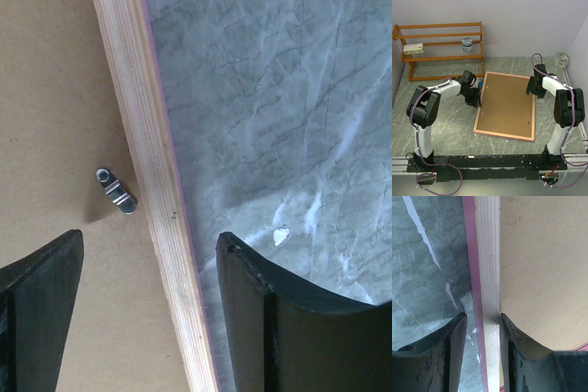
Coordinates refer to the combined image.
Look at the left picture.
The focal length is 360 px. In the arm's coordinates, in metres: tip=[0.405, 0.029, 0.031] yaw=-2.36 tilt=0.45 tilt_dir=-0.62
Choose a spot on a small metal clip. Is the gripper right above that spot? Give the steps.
Small metal clip: at (115, 191)
Spot straight below the gripper: (152, 225)
Error right in the image ≈ -0.016 m
Error up in the image ≈ 0.015 m
Image right, in the arm's axes = (cos(yaw), sin(yaw)) = (cos(-2.36), sin(-2.36)) = (-0.710, -0.704)
Image up, in the arm's axes = (-sin(yaw), cos(yaw)) = (0.704, -0.710)
Move = error right × image right + error up × image up = -0.016 × (-0.710, -0.704) + 0.015 × (0.704, -0.710) = (0.022, 0.001) m
Target = tip + move = (0.405, 0.029) + (0.022, 0.001) = (0.427, 0.030) m
Length of the move = √(0.022² + 0.001²) = 0.022 m
Lined up (within 0.02 m)? 0.022 ≥ 0.02, so no
